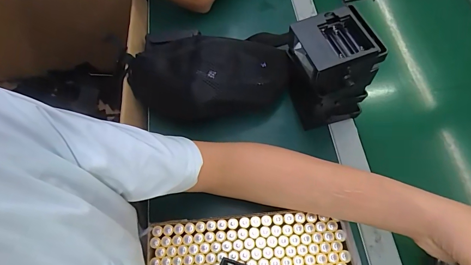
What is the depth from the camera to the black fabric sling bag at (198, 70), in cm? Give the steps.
Edges: (127, 75), (289, 75)
True size across the line of sight ≈ 27.1 cm
Apparent size = 289 − 127 = 162 px
Focal length ≈ 310 px
Distance from the camera = focal length × true size / apparent size = 310 × 27.1 / 162 = 51.9 cm
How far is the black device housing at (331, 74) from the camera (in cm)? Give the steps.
Edges: (336, 8), (336, 122)
True size across the line of sight ≈ 16.3 cm
Apparent size = 122 − 8 = 114 px
Distance from the camera = focal length × true size / apparent size = 310 × 16.3 / 114 = 44.3 cm
